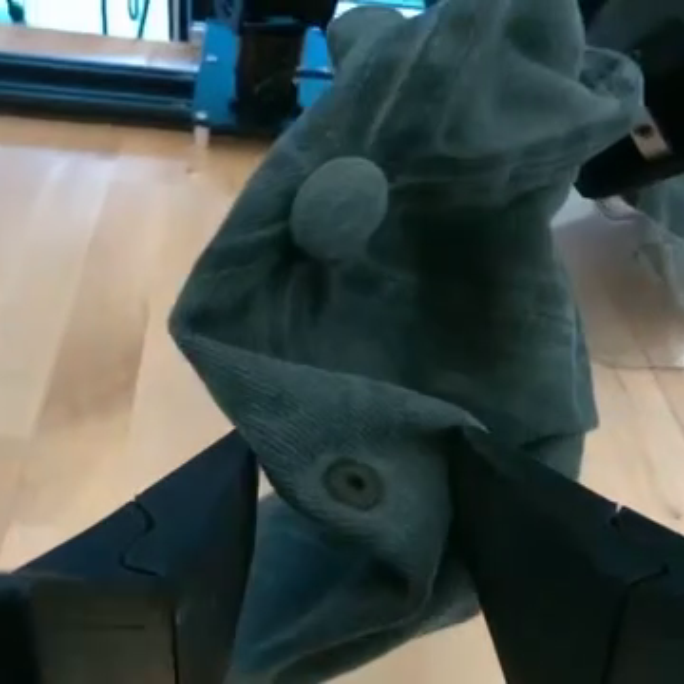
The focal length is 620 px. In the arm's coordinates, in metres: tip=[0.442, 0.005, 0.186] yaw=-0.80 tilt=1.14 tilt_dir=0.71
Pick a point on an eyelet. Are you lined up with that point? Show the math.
Eyelet: pixel (350, 481)
Going straight down, the gripper lands at: (358, 455)
Gap right in the image ≈ -0.004 m
Gap up in the image ≈ -0.011 m
Image right, in the arm's axes = (cos(yaw), sin(yaw)) = (cos(-0.80), sin(-0.80)) = (0.697, -0.717)
Image up, in the arm's axes = (-sin(yaw), cos(yaw)) = (0.717, 0.697)
Move = gap right × image right + gap up × image up = -0.004 × (0.697, -0.717) + (-0.011) × (0.717, 0.697) = (-0.011, -0.005) m
Target = tip + move = (0.442, 0.005) + (-0.011, -0.005) = (0.431, 0.000) m
Length of the move = √((-0.011)² + (-0.005)²) = 0.012 m
Lined up (within 0.02 m)? 0.012 < 0.02, so yes
